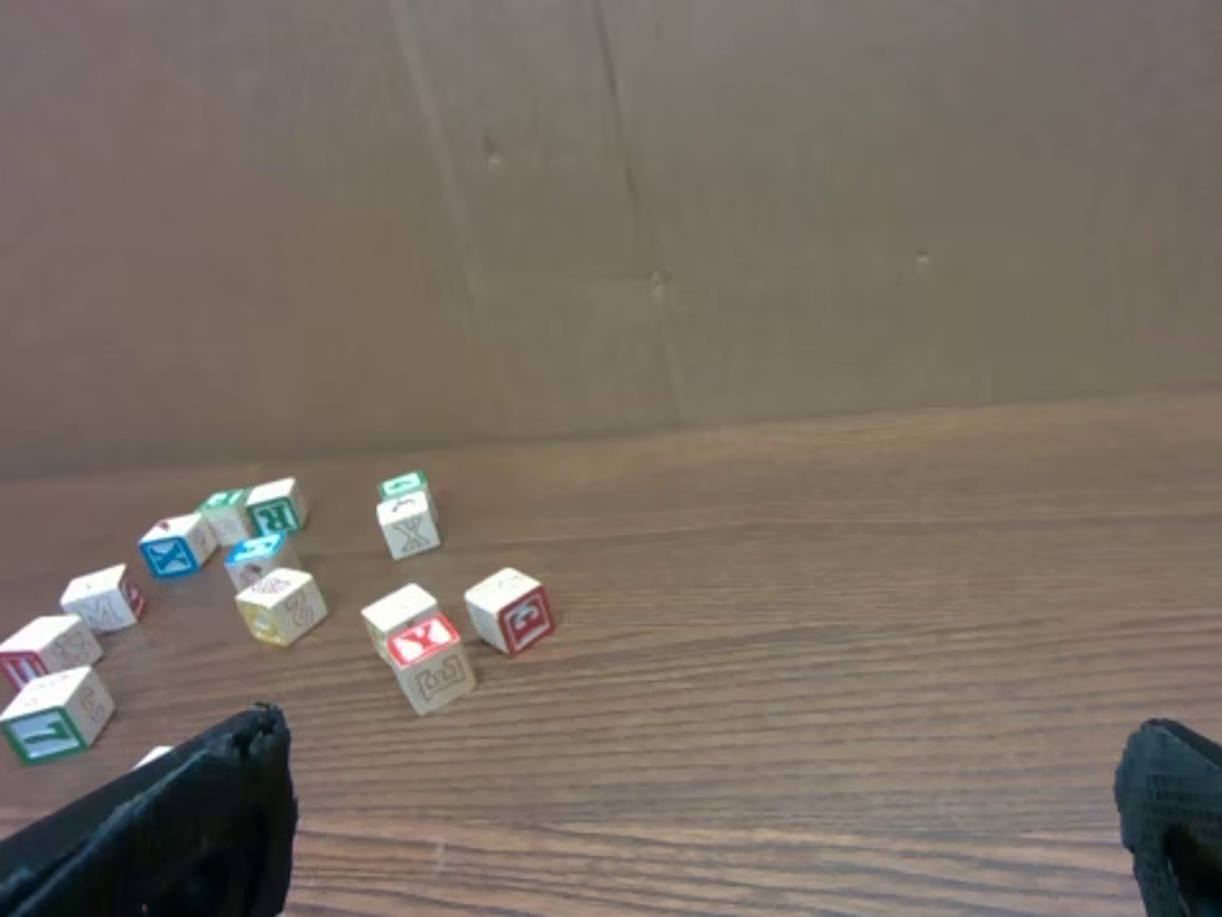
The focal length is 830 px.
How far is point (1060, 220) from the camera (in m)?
0.544
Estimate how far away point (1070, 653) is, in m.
0.358
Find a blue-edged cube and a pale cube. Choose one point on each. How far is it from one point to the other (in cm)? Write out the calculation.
Blue-edged cube: pixel (176, 546), depth ≈ 55.2 cm
Pale cube: pixel (57, 714), depth ≈ 39.6 cm
Difference across the image ≈ 7.9 cm
Depth difference = 55.2 − 39.6 = 15.6 cm
Distance = √(difference across the image² + depth difference²) = √(7.9² + 15.6²) = 17.5 cm
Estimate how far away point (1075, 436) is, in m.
0.539
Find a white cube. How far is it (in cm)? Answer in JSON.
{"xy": [103, 597], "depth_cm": 49.5}
